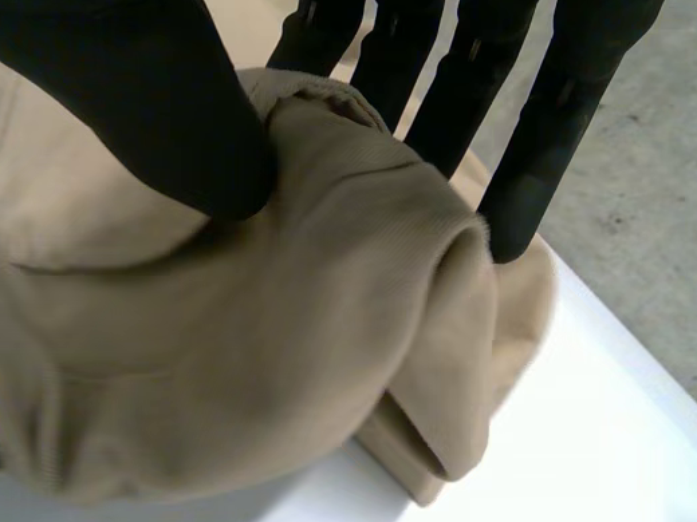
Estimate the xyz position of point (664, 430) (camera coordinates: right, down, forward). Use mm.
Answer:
(258, 138, 436)

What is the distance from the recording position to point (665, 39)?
0.578 metres

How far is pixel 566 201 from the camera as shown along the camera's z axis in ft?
2.128

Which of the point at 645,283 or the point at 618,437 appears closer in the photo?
the point at 618,437

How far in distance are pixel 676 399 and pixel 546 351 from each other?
0.916 ft

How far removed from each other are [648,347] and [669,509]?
339 mm

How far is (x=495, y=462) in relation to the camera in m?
0.234

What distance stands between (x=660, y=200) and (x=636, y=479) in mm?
385

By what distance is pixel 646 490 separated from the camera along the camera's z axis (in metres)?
0.324

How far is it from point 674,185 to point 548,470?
0.464 metres

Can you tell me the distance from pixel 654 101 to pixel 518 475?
52.0 cm

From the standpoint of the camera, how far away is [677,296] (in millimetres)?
602

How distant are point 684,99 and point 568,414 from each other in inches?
17.23

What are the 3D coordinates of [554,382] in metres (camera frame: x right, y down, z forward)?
(0.132, 0.078, 0.342)

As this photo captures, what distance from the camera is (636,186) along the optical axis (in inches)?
24.00

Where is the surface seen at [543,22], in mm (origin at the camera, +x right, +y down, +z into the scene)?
(236, -291, 636)

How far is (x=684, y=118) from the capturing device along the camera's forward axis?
22.76 inches

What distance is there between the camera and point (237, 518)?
0.139m

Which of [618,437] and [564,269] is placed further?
[564,269]

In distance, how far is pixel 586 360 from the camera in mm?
422
